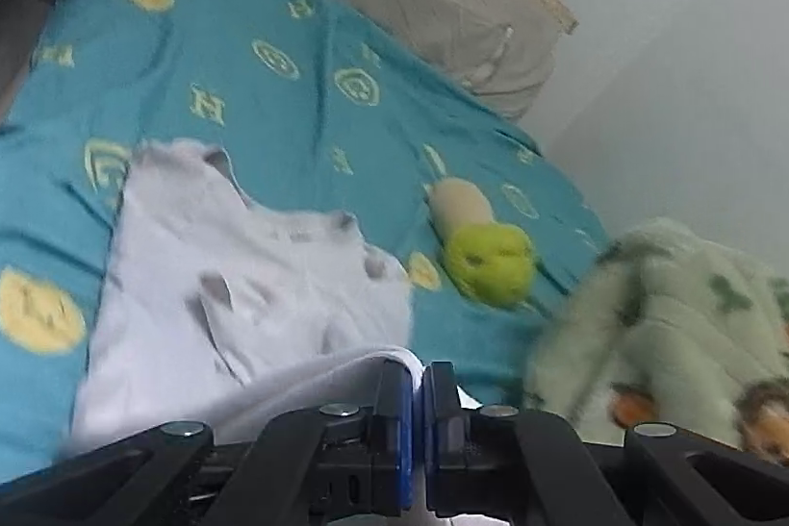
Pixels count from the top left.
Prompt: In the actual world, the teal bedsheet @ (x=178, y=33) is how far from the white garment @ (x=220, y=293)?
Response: approximately 443 mm

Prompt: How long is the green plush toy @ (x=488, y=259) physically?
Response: approximately 178 mm

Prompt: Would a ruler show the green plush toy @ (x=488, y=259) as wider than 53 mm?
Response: yes

